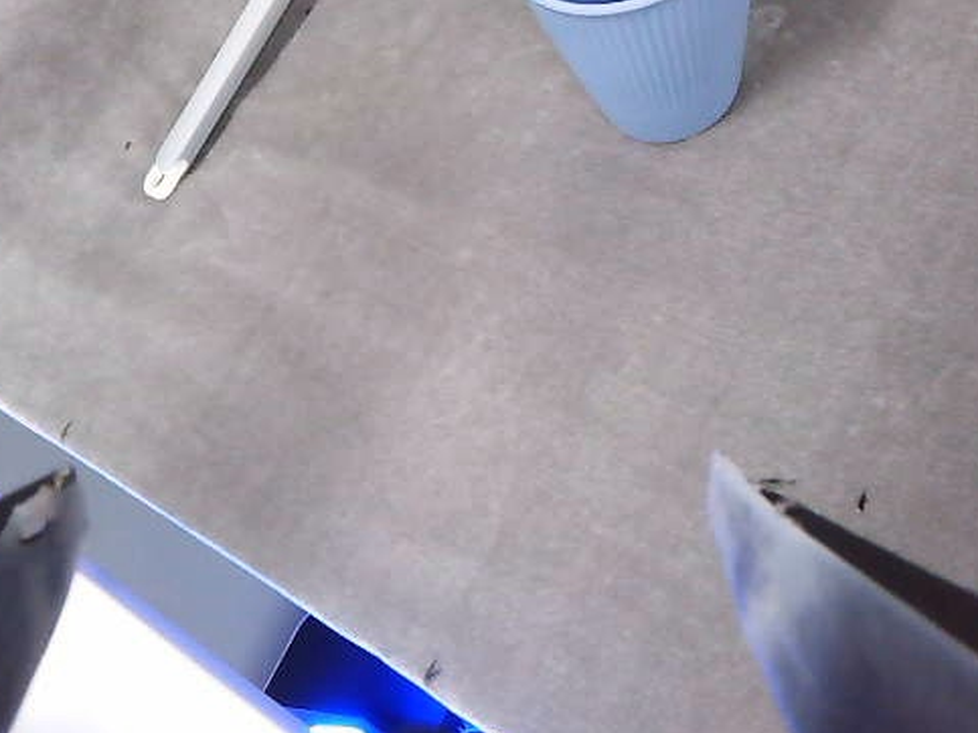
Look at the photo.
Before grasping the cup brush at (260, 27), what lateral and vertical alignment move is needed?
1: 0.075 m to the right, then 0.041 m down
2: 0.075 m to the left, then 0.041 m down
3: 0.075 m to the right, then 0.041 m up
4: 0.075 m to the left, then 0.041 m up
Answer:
4
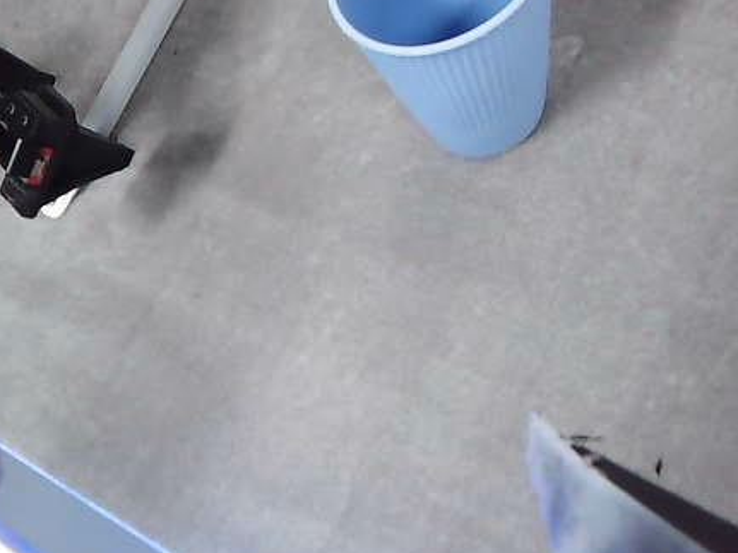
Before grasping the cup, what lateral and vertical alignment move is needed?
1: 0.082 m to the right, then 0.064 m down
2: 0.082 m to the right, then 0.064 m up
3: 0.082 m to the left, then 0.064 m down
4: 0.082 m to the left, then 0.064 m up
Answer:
2
